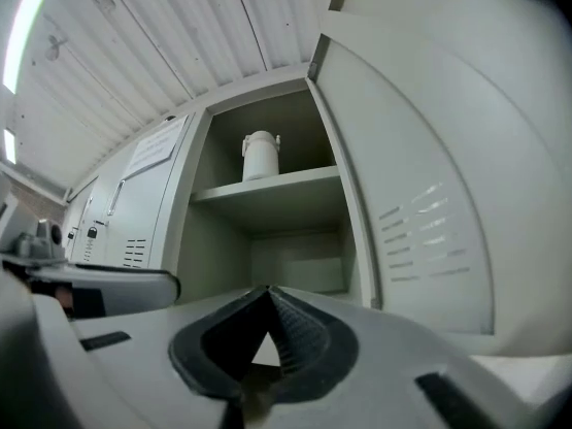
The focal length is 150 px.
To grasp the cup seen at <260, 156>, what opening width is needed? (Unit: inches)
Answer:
2.8in
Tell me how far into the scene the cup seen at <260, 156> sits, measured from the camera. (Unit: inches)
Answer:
10.9in
